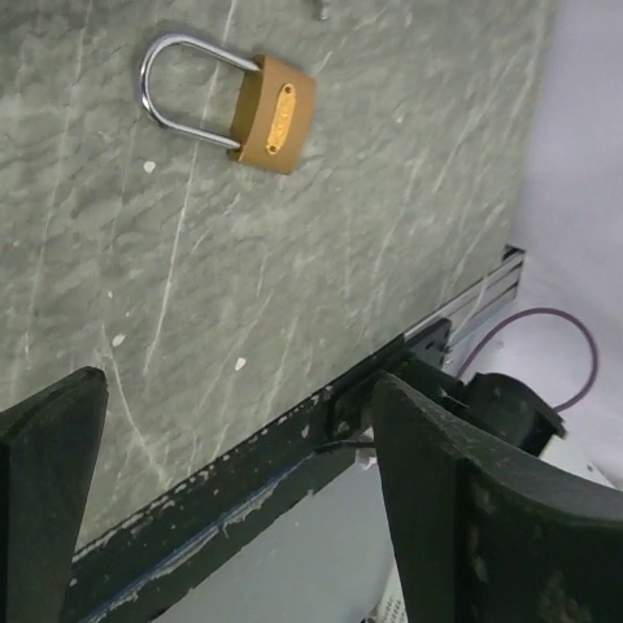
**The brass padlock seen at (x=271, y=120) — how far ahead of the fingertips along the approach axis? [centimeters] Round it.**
20 cm

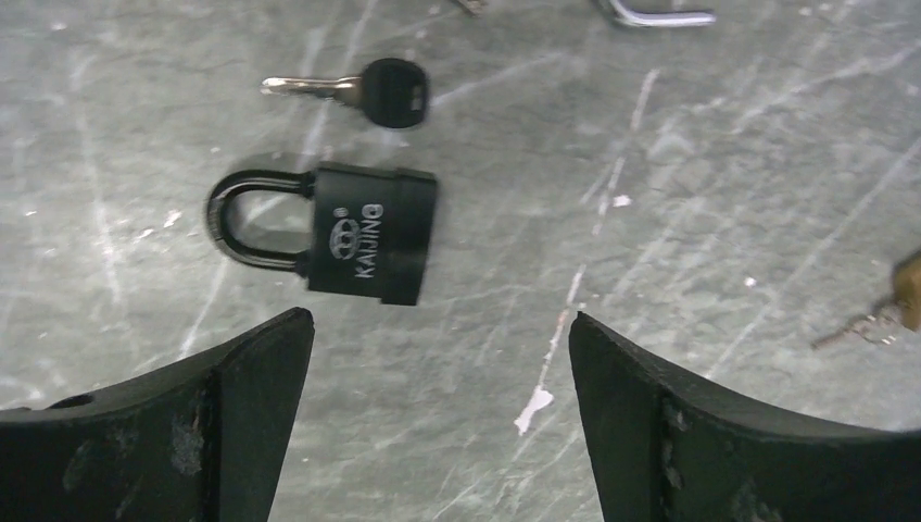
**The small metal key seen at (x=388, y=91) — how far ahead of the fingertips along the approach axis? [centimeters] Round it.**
9 cm

